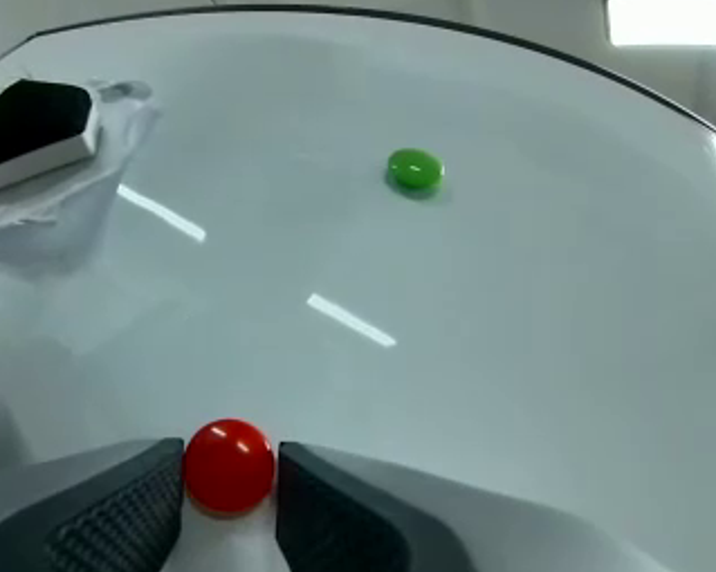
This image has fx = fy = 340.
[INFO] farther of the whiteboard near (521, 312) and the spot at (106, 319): the whiteboard near (521, 312)
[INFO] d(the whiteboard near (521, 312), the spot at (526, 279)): 1.9 cm
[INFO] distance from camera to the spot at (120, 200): 15.4 cm
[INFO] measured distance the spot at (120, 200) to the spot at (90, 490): 16.1 cm
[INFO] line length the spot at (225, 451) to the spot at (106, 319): 7.8 cm
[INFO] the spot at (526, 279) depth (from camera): 16.5 cm
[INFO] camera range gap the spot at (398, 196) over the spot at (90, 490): 13.1 cm
